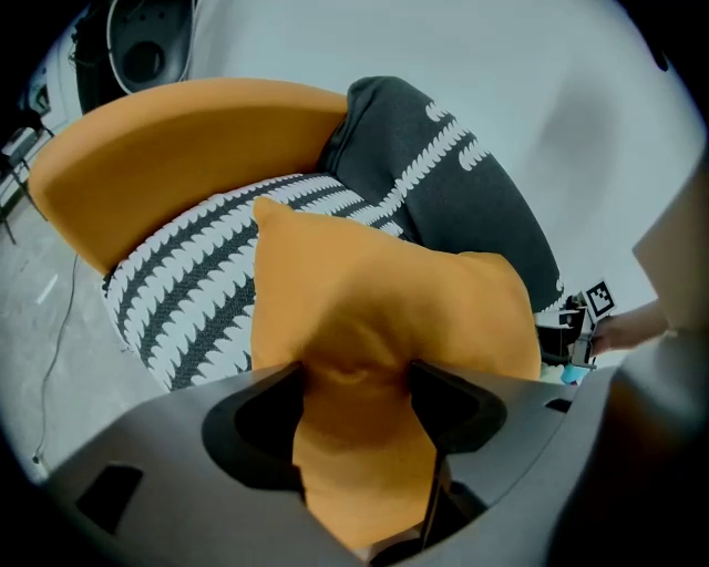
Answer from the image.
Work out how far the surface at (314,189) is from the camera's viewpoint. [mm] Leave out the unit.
325
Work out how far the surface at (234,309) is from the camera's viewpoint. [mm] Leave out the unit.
166
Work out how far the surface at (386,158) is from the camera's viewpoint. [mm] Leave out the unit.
336
